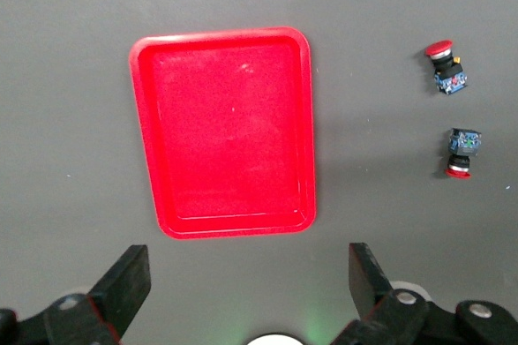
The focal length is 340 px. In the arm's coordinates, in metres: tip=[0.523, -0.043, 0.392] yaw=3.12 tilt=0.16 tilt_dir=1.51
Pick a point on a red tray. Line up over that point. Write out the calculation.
Red tray: at (225, 97)
Where the gripper would land: (266, 116)
Error right in the image ~ -0.064 m
Error up in the image ~ 0.032 m
Image right, in the arm's axes = (cos(yaw), sin(yaw)) = (cos(3.12), sin(3.12)) = (-1.000, 0.022)
Image up, in the arm's axes = (-sin(yaw), cos(yaw)) = (-0.022, -1.000)
Move = error right * image right + error up * image up = -0.064 * (-1.000, 0.022) + 0.032 * (-0.022, -1.000) = (0.063, -0.033) m
Goal = tip + move = (0.523, -0.043) + (0.063, -0.033) = (0.586, -0.076) m
Distance to move = sqrt(0.063**2 + (-0.033)**2) = 0.071 m
Lined up already (within 0.02 m)? 0.071 >= 0.02, so no
